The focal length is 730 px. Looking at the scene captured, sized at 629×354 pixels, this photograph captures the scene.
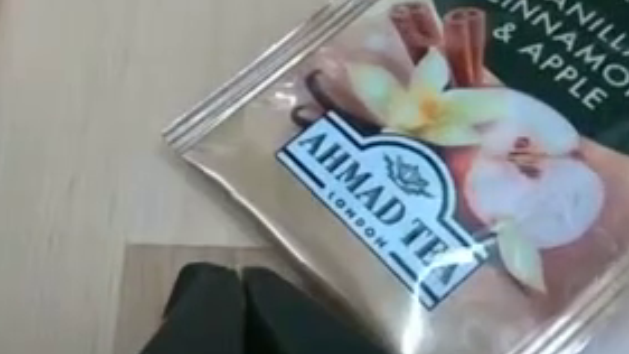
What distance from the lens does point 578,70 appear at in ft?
0.418

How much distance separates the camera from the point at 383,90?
0.126 meters

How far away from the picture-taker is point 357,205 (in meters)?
0.117

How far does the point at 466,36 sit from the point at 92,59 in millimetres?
65

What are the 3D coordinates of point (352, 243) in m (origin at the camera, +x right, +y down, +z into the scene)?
(0.005, 0.010, 0.114)

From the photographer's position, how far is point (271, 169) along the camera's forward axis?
119 millimetres

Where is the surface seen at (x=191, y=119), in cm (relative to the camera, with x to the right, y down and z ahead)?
(-2.1, -1.0, 12.3)

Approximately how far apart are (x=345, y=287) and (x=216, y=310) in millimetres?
29

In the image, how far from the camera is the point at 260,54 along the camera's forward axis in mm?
129

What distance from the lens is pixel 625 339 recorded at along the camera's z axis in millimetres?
109

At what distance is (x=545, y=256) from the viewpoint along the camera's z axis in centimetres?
11.4

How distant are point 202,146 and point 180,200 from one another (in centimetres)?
1.0

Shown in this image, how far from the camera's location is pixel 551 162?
121 mm

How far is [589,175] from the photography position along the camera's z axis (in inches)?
4.72

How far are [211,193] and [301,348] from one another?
44mm

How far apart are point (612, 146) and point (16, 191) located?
95 mm

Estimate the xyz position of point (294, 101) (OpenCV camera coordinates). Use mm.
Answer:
(-4, -13, 125)

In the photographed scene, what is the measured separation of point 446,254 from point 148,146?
5.0 cm
